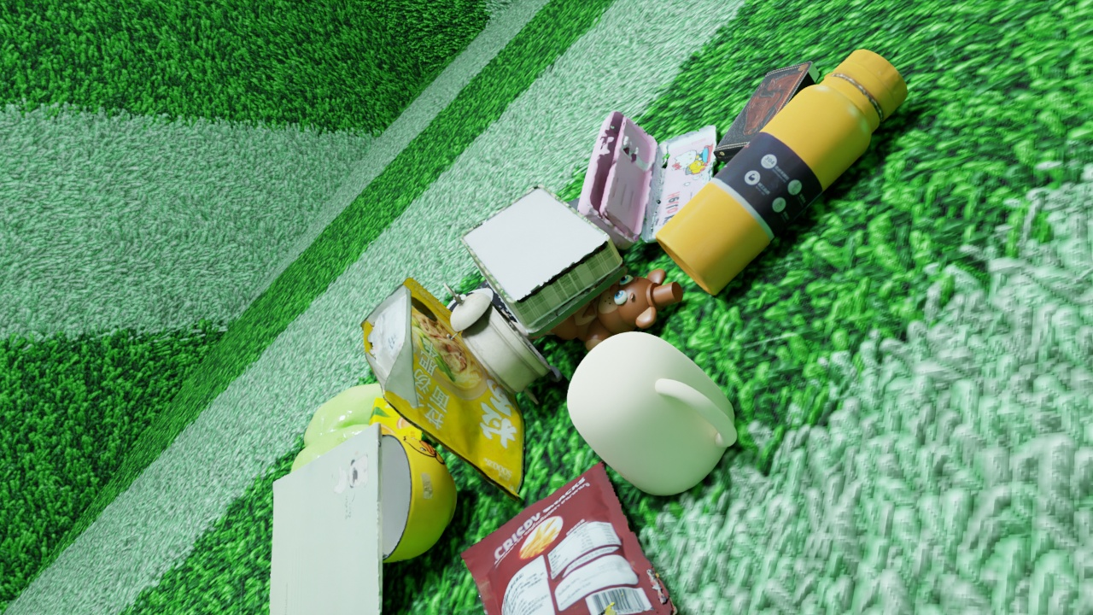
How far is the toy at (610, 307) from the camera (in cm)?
74.3
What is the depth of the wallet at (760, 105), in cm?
83.4
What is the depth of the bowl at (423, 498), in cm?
74.4
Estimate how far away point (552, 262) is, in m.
0.766
